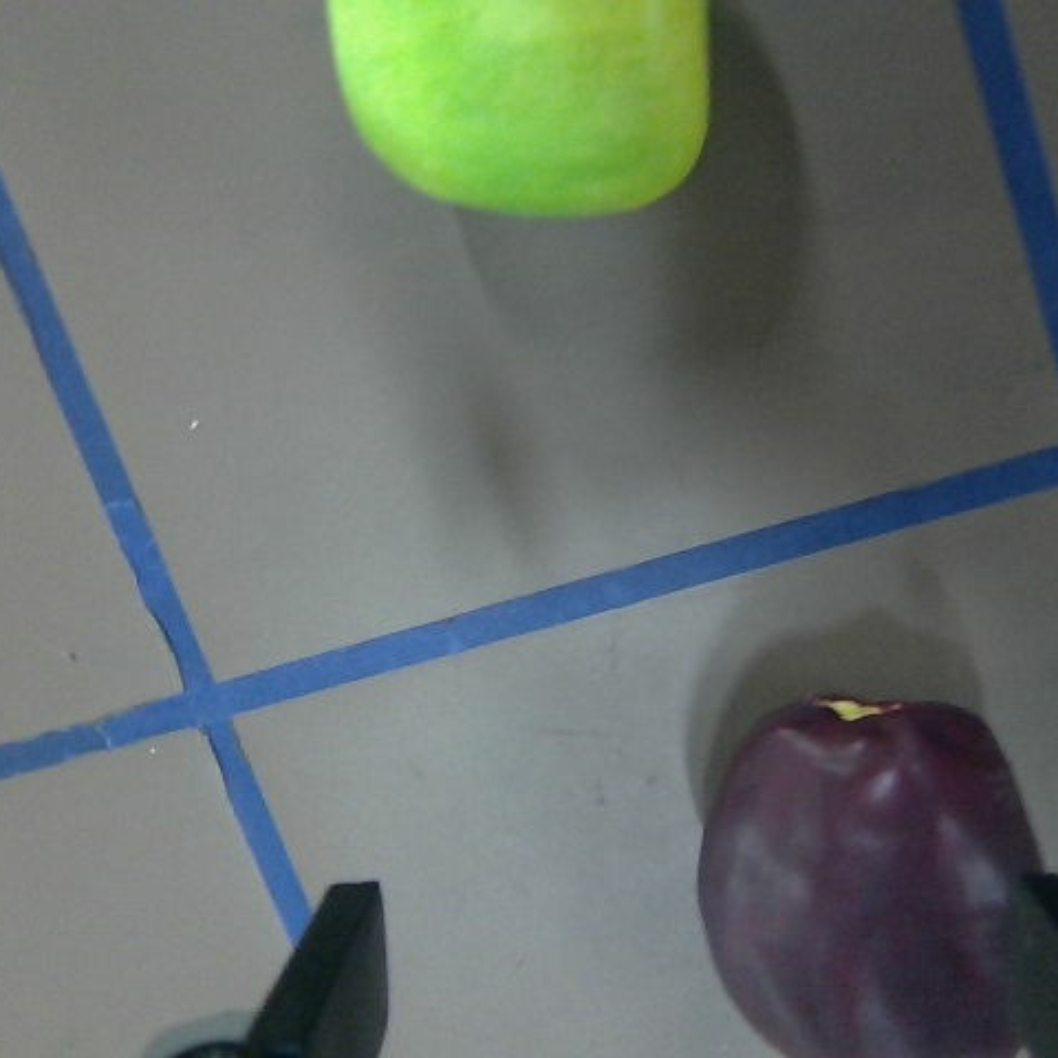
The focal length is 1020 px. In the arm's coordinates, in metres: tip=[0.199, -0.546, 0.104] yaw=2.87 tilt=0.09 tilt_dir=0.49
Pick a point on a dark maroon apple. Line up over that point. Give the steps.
Dark maroon apple: at (871, 849)
Going straight down, the gripper lands at: (688, 684)
Offset right in the image ≈ 0.037 m
Offset up in the image ≈ -0.016 m
Image right, in the arm's axes = (cos(yaw), sin(yaw)) = (cos(2.87), sin(2.87)) = (-0.963, 0.268)
Image up, in the arm's axes = (-sin(yaw), cos(yaw)) = (-0.268, -0.963)
Move = offset right * image right + offset up * image up = 0.037 * (-0.963, 0.268) + (-0.016) * (-0.268, -0.963) = (-0.031, 0.025) m
Goal = tip + move = (0.199, -0.546) + (-0.031, 0.025) = (0.168, -0.521) m
Length of the move = sqrt((-0.031)^2 + 0.025^2) = 0.040 m
Lined up already (within 0.02 m)? 0.040 >= 0.02, so no
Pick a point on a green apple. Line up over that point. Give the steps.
Green apple: at (538, 109)
Going straight down, the gripper lands at: (688, 684)
Offset right in the image ≈ -0.024 m
Offset up in the image ≈ 0.124 m
Image right, in the arm's axes = (cos(yaw), sin(yaw)) = (cos(2.87), sin(2.87)) = (-0.963, 0.268)
Image up, in the arm's axes = (-sin(yaw), cos(yaw)) = (-0.268, -0.963)
Move = offset right * image right + offset up * image up = -0.024 * (-0.963, 0.268) + 0.124 * (-0.268, -0.963) = (-0.010, -0.126) m
Goal = tip + move = (0.199, -0.546) + (-0.010, -0.126) = (0.189, -0.672) m
Length of the move = sqrt((-0.010)^2 + (-0.126)^2) = 0.126 m
Lined up already (within 0.02 m)? 0.126 >= 0.02, so no
